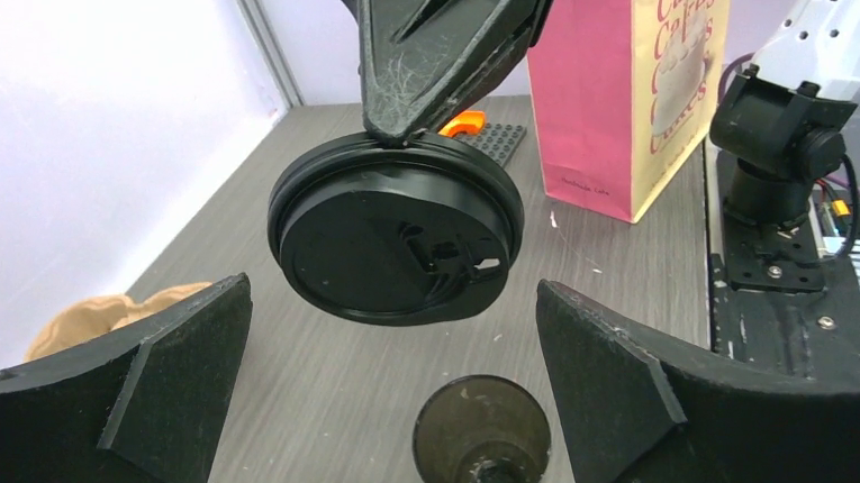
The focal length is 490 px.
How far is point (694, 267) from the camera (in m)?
0.461
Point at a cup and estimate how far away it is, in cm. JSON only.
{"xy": [482, 428], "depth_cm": 35.4}
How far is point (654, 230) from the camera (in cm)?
50.7
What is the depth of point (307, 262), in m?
0.164
